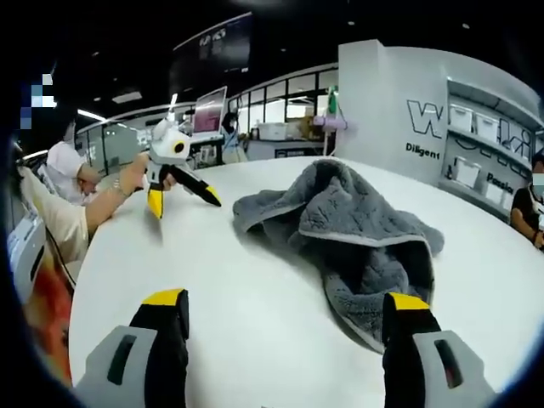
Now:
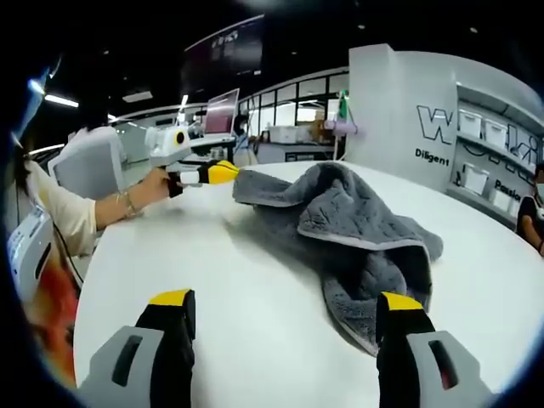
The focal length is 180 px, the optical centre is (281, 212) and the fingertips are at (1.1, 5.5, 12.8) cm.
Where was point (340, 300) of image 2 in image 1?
[343, 294]
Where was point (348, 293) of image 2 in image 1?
[351, 288]
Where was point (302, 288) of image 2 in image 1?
[303, 285]
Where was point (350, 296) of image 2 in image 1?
[352, 291]
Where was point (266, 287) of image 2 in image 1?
[263, 284]
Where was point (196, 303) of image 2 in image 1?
[189, 302]
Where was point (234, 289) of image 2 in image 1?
[229, 286]
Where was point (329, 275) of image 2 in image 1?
[330, 271]
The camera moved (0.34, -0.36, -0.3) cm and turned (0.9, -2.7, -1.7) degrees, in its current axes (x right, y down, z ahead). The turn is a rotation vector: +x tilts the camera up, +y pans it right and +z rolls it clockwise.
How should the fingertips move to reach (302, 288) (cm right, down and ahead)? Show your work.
Same point in image 1: (303, 285)
Lens distortion: small
With the camera's turn undone = (303, 285) rotated by (-0.9, 2.7, 1.7) degrees = (310, 290)
Shift in x = 310 − 302 = 8 px, too small to triangulate
Depth ≈ 18.4 cm
Right of the camera ≈ 2.3 cm
Down from the camera ≈ 8.4 cm
Offset = (right, down, depth) − fingertips = (2.3, 8.4, 18.4) − (1.1, 5.5, 12.8) = (1.2, 2.9, 5.6) cm
If I closed now, would that point be between the fingertips? no
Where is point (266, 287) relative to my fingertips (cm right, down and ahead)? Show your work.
Same point in image 1: (263, 284)
Lens distortion: small
With the camera's turn undone = (263, 284) rotated by (-0.9, 2.7, 1.7) degrees = (269, 287)
Shift in x = 269 − 266 = 3 px, too small to triangulate
Depth ≈ 18.4 cm
Right of the camera ≈ -1.6 cm
Down from the camera ≈ 8.2 cm
Offset = (right, down, depth) − fingertips = (-1.6, 8.2, 18.4) − (1.1, 5.5, 12.8) = (-2.7, 2.7, 5.6) cm
If I closed now, would that point be between the fingertips? no
